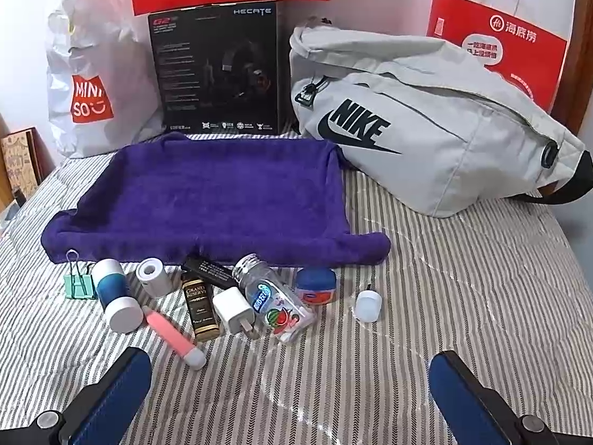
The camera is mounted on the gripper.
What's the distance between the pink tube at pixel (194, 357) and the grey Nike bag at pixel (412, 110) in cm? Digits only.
34.7

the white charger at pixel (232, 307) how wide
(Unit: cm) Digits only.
2.8

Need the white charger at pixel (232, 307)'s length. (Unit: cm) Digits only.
4.9

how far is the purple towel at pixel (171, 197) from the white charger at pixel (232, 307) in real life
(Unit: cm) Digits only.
21.6

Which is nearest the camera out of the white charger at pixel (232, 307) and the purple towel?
white charger

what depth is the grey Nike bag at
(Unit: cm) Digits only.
33.6

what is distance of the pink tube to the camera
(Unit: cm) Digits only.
25.3

